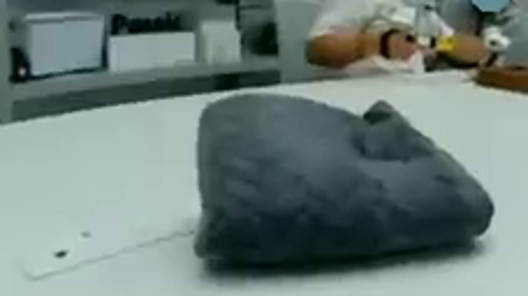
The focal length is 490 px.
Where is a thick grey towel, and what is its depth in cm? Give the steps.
Pixel: (304, 179)
Edges: (200, 180), (473, 180)
Apparent size = 473 − 200 = 273 px
Real size ≈ 18.3 cm
Distance = focal length × real size ÷ apparent size = 490 × 18.3 ÷ 273 = 32.8 cm
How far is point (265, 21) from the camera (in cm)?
302.6
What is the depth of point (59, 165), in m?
0.510
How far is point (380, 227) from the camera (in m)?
0.312
